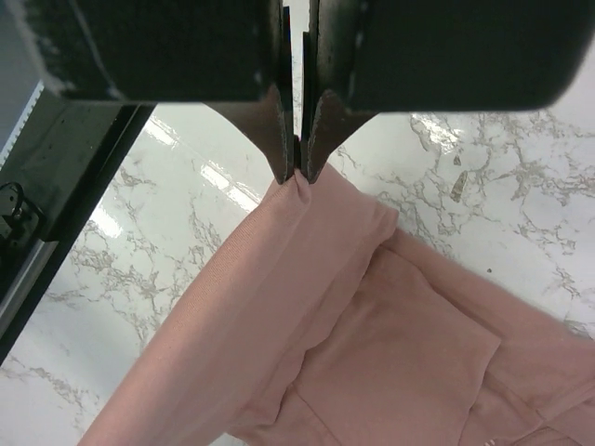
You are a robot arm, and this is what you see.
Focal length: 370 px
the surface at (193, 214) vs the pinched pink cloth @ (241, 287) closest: The pinched pink cloth @ (241, 287).
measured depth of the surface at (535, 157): 28 cm.
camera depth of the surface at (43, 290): 44 cm.
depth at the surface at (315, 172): 13 cm.
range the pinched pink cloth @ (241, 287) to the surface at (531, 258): 25 cm.
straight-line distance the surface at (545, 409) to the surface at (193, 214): 34 cm.
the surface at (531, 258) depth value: 28 cm.
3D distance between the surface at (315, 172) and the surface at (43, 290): 45 cm.
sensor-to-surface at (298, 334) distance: 30 cm.
